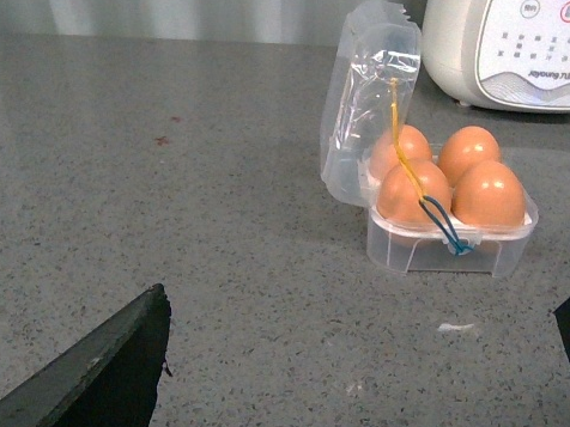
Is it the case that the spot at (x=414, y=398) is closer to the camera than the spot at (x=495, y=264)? yes
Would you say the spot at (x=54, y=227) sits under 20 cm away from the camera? no
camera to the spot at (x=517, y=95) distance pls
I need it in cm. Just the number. 44.8
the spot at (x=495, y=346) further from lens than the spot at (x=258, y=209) no
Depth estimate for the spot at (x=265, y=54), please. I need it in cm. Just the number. 67.2
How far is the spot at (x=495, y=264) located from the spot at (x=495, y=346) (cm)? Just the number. 5.5
